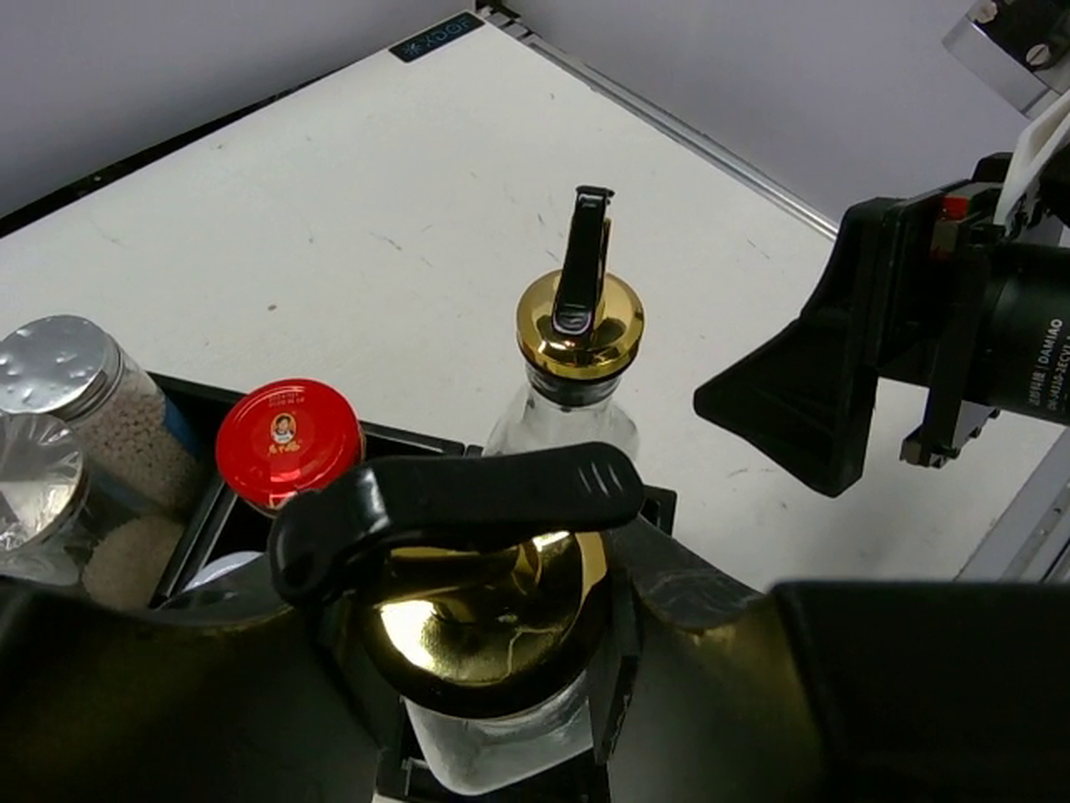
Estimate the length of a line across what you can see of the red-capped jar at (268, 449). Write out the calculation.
True span ≈ 6.4 cm
Edge pixels: (223, 475), (349, 405)
Span in pixels = sqrt((349 - 223)^2 + (475 - 405)^2) = 144 px
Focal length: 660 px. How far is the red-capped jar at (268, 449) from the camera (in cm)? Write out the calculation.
Distance from the camera = focal length * true span / span in pixels = 660 * 6.4 / 144 = 29.3 cm
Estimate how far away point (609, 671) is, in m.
0.088
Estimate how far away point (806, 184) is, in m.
0.629
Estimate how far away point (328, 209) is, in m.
0.569
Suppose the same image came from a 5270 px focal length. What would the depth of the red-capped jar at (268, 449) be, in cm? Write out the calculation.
Distance from the camera = focal length * true span / span in pixels = 5270 * 6.4 / 144 = 234.2 cm
